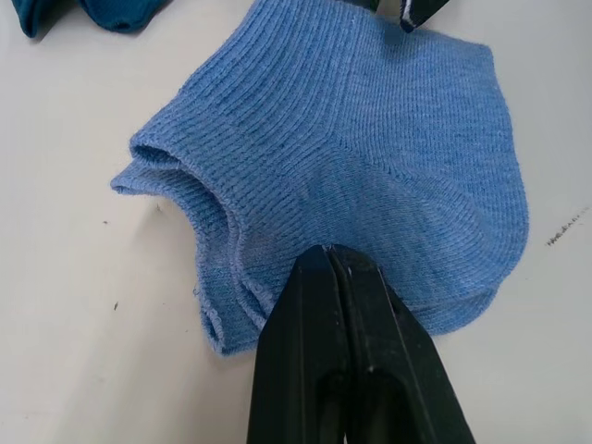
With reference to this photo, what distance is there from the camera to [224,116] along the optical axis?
0.087 metres

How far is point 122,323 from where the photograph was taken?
0.315 ft

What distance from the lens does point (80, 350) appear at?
0.093 metres

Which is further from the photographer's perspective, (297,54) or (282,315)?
(297,54)

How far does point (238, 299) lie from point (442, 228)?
53 millimetres

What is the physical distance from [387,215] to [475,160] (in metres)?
0.033

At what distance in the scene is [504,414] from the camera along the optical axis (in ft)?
0.281

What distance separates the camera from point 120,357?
0.302 feet

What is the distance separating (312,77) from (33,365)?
10.8 cm

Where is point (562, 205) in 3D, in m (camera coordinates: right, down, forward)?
(0.083, -0.004, 0.112)

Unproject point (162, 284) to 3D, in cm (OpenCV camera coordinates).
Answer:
(-3.6, 1.8, 10.1)

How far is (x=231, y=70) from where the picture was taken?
9.2cm

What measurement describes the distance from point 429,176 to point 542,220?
1.56 inches

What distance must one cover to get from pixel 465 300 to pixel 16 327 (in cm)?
11.6

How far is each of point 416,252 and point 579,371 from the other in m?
0.050

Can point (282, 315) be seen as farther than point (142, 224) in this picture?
No

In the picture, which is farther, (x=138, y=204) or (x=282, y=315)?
(x=138, y=204)

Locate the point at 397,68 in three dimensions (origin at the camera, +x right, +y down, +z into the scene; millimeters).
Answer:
(35, -51, 124)

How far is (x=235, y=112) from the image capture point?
90 mm

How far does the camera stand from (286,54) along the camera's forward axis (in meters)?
0.104

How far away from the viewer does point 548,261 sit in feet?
0.340
